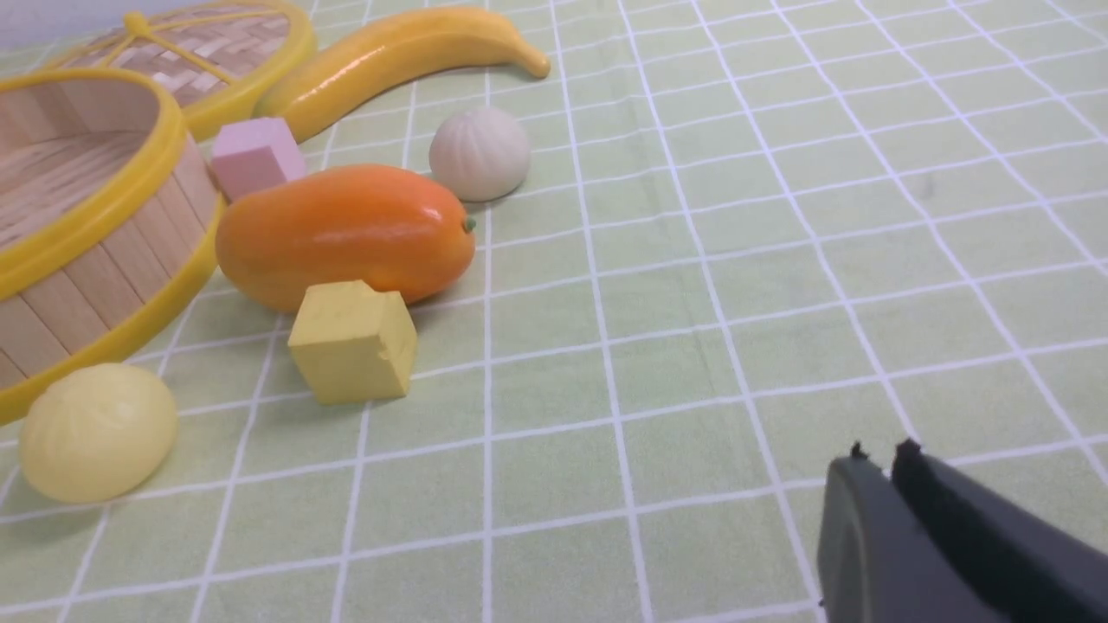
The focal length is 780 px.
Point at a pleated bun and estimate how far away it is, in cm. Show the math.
Location: (479, 154)
Endpoints: (430, 167), (530, 141)
Apparent size = √((530 - 430)² + (167 - 141)²) = 103 px
Real size ≈ 5.3 cm
Depth = focal length · real size / apparent size = 780 · 5.3 / 103 = 40.1 cm
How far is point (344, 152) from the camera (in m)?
0.479
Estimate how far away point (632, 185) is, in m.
0.403
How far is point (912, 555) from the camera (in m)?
0.088
